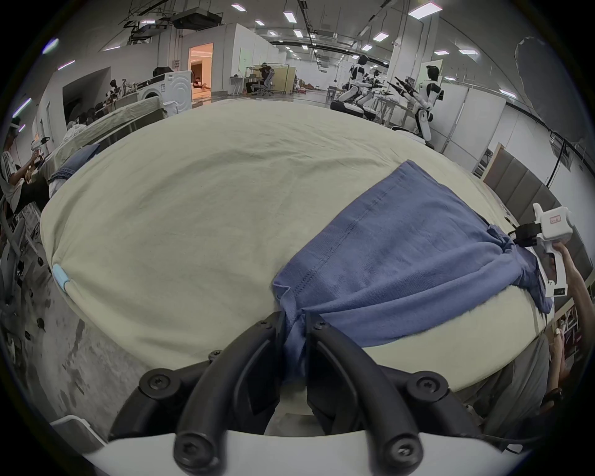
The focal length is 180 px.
Give the range difference of point <224, 94> relative to point <249, 278>. Roughly is fine. ~4.62 meters
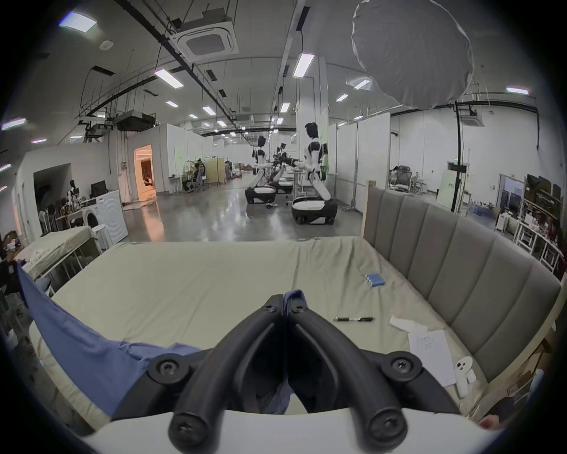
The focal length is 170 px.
Give the range difference of point <165, 202> relative to point <341, 214>. Roughly is fine. ~1.67 meters
